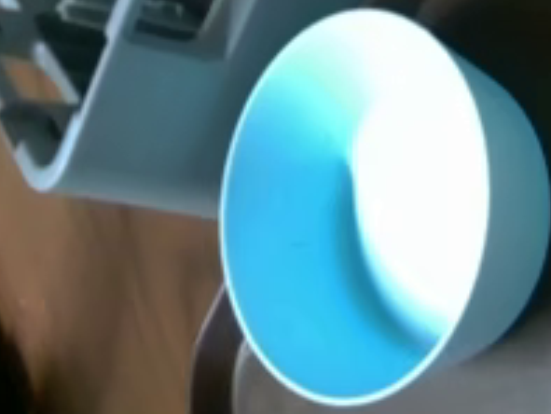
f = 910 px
The distance between the lens and the point at 241,74 is 0.325 meters.
The point at 155,247 lies at roughly 0.458 meters from the camera.
In camera coordinates, the point at 82,311 has a depth of 0.511 meters.
The point at 423,88 sits 0.303 meters from the camera.
Along the camera's viewing axis, the point at 541,264 is 0.264 meters out.
